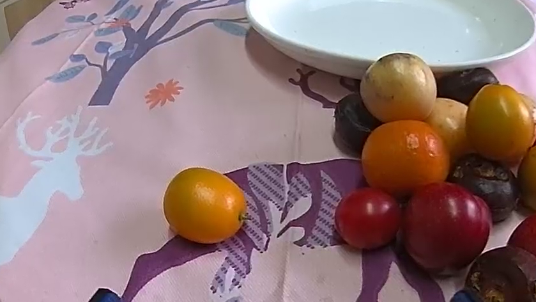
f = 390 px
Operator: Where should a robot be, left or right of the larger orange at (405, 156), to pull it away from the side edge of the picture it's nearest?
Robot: left
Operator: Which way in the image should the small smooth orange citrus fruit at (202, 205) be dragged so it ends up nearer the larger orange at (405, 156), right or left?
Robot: right
